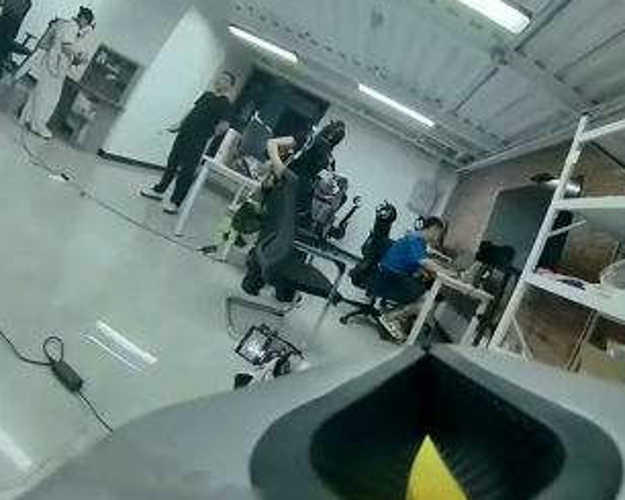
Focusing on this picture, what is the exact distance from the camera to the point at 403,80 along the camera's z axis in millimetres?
3622

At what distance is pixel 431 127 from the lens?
13.506 feet

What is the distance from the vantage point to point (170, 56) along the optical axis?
3.652 metres

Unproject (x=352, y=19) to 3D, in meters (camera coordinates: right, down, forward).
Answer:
(0.289, -2.518, 2.840)

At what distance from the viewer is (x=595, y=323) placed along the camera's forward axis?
1.302 meters

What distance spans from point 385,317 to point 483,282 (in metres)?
1.001

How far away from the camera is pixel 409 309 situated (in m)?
2.615

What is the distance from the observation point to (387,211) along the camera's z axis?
273.2 centimetres

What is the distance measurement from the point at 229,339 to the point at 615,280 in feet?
5.886

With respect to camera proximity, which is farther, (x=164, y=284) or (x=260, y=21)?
(x=260, y=21)

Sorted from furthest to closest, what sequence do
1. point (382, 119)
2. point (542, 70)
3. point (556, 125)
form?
point (382, 119)
point (556, 125)
point (542, 70)

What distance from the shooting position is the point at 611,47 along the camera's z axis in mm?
1192

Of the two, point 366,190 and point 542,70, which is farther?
point 366,190

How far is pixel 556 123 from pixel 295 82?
3.986m

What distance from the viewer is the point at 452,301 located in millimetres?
3300

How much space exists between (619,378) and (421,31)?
314.5 cm

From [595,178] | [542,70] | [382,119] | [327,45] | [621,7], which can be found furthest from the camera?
[382,119]

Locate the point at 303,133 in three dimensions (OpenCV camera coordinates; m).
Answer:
(-0.212, -1.872, 4.926)

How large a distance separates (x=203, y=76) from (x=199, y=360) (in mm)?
4411

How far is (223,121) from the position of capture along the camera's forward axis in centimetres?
318.1

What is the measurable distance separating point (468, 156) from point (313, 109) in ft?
8.749

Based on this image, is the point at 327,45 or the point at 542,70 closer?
the point at 542,70

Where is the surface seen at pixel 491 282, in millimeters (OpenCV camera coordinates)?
(1595, 356, 2537)
